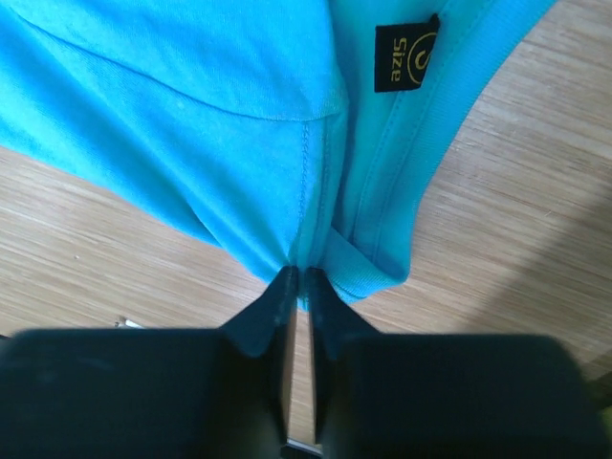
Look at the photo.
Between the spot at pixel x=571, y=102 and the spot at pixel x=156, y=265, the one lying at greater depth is the spot at pixel x=156, y=265.
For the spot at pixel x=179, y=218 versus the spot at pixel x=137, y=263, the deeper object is the spot at pixel x=137, y=263.
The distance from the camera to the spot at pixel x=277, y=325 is 8.7 centimeters.
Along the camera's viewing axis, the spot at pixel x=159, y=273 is 20.1 centimeters out.
